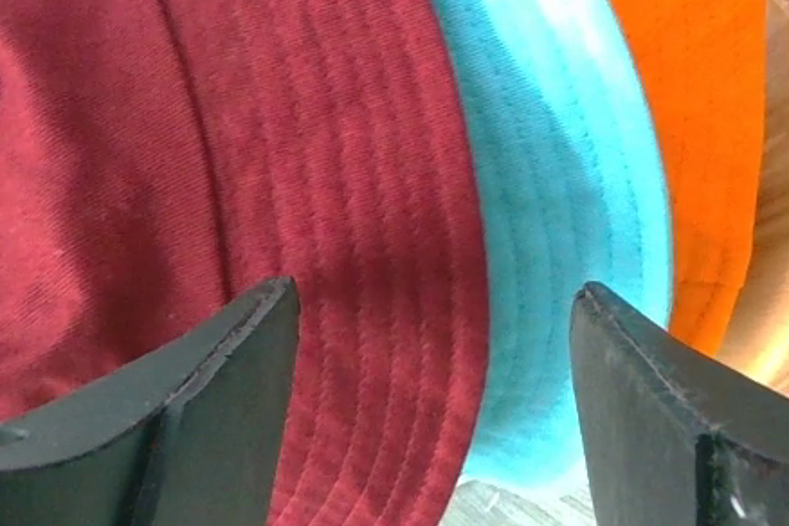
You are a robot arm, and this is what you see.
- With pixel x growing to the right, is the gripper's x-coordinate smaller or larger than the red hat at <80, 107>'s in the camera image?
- Larger.
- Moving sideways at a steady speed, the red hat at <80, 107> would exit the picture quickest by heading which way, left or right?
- Left.
